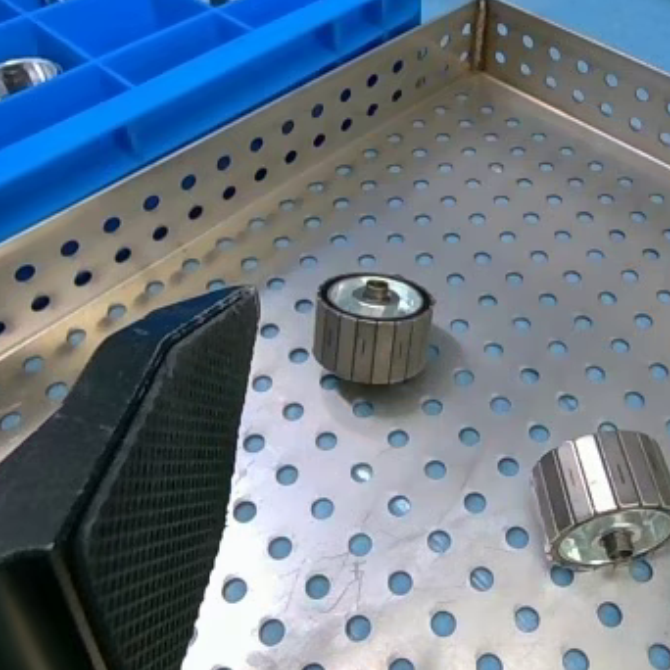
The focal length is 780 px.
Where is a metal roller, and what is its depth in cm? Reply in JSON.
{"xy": [373, 320], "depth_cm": 21.8}
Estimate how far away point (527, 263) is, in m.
0.275
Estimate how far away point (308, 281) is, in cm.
26.7
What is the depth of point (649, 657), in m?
0.183
